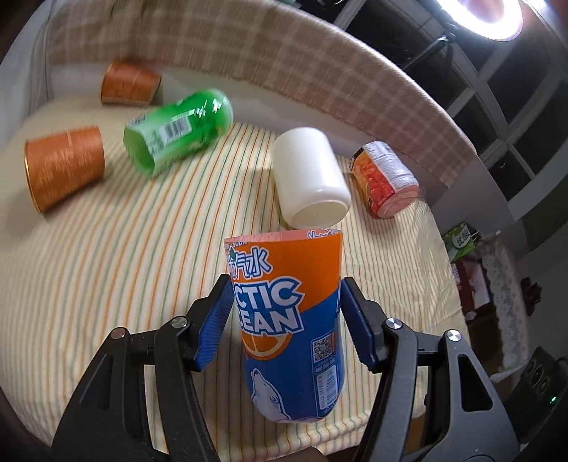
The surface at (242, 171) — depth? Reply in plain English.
From the lens, the surface at (242, 171) is about 25.6 cm away.

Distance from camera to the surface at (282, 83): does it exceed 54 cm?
no

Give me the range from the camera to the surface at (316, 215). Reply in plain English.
Seen from the camera, the surface at (316, 215) lies at a depth of 21.7 cm.

